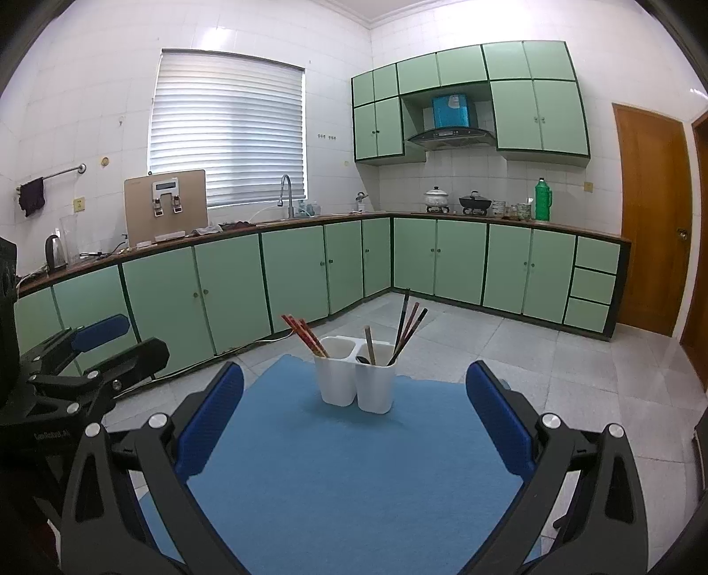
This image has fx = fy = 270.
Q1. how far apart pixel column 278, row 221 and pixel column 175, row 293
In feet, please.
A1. 3.1 ft

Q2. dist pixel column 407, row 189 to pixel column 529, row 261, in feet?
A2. 5.2 ft

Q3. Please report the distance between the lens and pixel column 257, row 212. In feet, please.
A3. 6.5 ft

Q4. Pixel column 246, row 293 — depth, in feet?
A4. 5.1 ft

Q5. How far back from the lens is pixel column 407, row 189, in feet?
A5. 9.2 ft

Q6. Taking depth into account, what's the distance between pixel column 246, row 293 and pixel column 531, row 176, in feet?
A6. 8.1 ft

